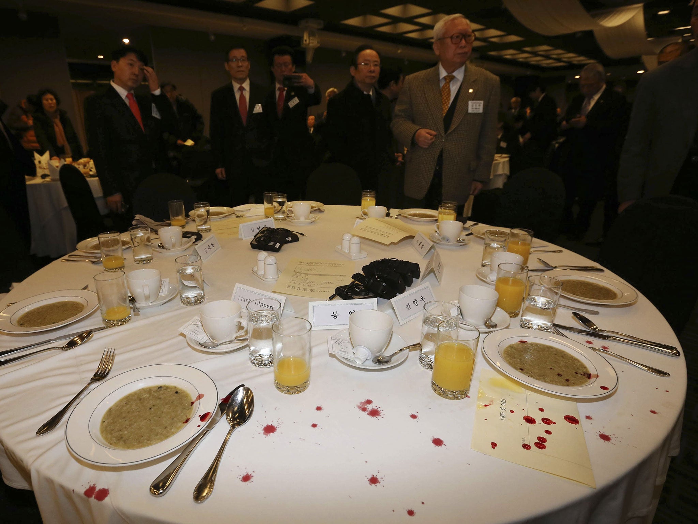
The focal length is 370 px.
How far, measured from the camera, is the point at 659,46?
33.0 feet

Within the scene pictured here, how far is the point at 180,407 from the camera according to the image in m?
0.71

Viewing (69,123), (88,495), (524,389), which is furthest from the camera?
(69,123)

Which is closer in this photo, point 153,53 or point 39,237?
point 39,237

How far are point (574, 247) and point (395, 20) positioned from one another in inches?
257

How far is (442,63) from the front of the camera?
2834mm

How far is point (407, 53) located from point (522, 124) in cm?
619

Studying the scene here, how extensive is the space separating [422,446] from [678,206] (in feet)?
5.14

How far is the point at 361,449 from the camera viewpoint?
658 millimetres

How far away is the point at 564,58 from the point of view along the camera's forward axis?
1245cm

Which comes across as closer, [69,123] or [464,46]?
[464,46]

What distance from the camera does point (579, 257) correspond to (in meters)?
1.61

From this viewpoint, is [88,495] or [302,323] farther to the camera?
[302,323]

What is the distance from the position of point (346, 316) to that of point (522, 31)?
1061 centimetres

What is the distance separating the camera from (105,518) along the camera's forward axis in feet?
1.85

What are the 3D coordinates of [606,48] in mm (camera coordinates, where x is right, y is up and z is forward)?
(6243, 5184, 9062)

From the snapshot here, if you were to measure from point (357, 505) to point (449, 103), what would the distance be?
2920 mm

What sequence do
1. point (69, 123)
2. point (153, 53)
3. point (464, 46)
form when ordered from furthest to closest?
point (153, 53) → point (69, 123) → point (464, 46)

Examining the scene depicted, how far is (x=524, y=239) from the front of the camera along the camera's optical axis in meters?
1.46

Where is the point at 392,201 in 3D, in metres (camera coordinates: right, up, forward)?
(0.55, 0.76, 4.69)

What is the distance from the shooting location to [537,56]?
12.1 m

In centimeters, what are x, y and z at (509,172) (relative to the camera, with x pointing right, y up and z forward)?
(264, 148, 616)

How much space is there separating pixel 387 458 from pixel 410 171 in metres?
2.68
